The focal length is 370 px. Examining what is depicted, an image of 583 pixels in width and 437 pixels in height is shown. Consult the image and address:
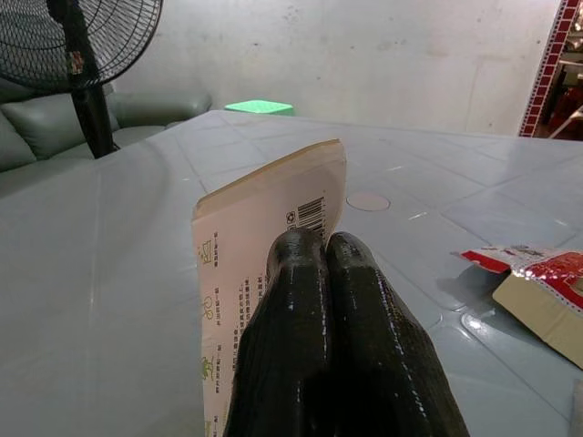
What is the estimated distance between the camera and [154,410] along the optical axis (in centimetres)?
18.4

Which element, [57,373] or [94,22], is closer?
[57,373]

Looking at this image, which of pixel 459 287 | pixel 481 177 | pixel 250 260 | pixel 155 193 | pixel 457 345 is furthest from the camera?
pixel 481 177

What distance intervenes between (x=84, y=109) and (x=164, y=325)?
0.70 m

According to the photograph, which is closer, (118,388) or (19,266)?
(118,388)

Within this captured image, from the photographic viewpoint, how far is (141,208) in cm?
39.2

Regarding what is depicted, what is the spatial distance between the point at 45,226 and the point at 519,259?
42.0cm

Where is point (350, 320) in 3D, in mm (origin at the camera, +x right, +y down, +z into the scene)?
(10, 18, 65)

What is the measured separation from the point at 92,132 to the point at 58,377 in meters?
0.72

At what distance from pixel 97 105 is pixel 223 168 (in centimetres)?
44.2

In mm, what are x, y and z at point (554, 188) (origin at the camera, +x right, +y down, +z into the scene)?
(335, -37, 473)

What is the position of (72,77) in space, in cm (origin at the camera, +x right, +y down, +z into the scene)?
(-43.3, -27.5, 72.1)

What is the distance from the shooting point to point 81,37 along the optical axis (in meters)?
0.71

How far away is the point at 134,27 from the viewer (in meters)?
0.66

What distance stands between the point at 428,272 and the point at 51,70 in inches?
31.09

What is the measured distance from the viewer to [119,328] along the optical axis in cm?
23.4

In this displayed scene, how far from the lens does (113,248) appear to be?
1.047ft

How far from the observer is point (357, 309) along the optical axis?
66mm

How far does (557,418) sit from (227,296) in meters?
0.18

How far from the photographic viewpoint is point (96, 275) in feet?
0.93

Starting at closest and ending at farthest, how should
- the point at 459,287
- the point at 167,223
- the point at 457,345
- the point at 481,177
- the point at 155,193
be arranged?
the point at 457,345 < the point at 459,287 < the point at 167,223 < the point at 155,193 < the point at 481,177

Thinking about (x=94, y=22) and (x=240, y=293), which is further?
(x=94, y=22)

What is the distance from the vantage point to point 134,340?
22.5 cm
